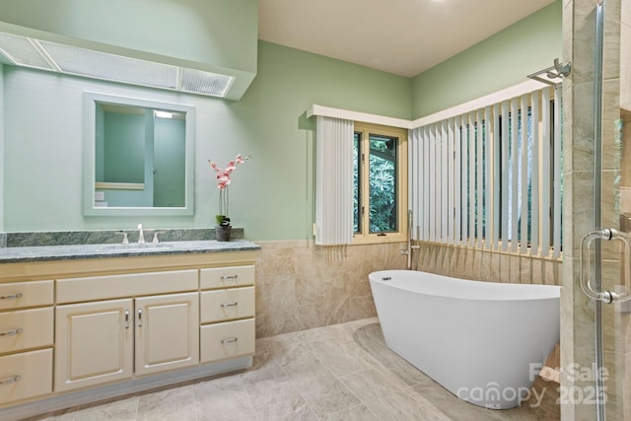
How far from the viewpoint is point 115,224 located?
7.57 ft

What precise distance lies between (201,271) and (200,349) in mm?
542

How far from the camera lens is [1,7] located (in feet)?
5.22

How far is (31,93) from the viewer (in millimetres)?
2090

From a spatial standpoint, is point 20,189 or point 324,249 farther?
point 324,249

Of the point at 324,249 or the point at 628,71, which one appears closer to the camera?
the point at 628,71

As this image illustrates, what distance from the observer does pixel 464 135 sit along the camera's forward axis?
276 centimetres

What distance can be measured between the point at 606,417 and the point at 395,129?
2.90 m

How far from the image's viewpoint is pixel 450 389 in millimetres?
1938

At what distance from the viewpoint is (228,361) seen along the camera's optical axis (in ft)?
7.20

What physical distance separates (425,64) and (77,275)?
142 inches

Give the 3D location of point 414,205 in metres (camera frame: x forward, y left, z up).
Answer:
(3.36, -1.12, 0.06)

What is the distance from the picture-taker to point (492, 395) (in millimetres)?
1774

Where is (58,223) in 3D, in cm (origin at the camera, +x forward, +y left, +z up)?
(216, 187, -9)

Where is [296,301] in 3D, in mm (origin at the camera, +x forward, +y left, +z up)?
(2910, 189, -892)

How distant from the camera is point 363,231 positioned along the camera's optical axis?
10.7 feet

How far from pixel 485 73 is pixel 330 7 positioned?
1527 mm

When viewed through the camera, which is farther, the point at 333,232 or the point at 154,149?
the point at 333,232

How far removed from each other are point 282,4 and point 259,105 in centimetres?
82

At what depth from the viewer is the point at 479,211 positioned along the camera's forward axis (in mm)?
2637

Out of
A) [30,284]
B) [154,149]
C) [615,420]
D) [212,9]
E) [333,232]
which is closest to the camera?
[615,420]

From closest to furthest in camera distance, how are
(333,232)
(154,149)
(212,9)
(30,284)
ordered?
(30,284) → (212,9) → (154,149) → (333,232)

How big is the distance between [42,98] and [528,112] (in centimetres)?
369
